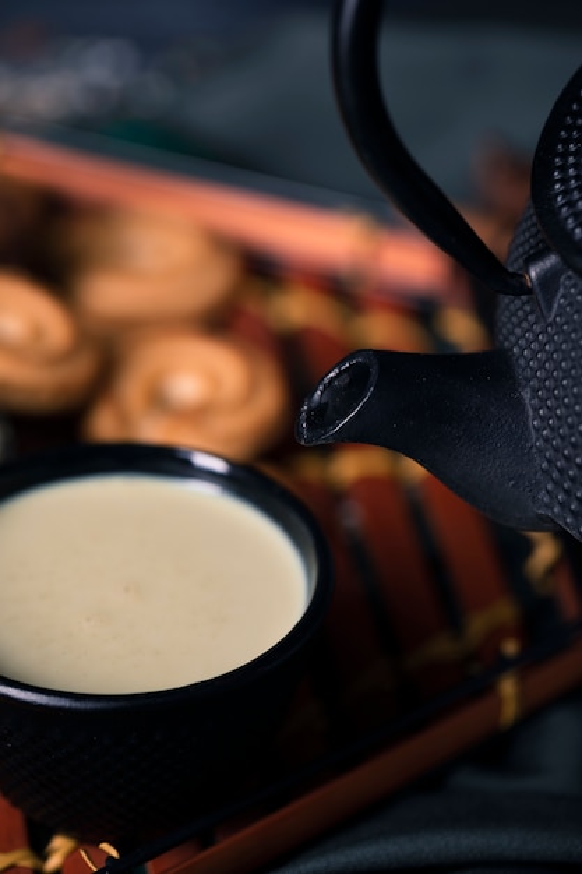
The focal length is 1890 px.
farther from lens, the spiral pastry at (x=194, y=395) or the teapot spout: The spiral pastry.
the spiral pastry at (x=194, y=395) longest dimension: 0.053 m.
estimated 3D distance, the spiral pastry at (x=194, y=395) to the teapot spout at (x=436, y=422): 0.176 m.
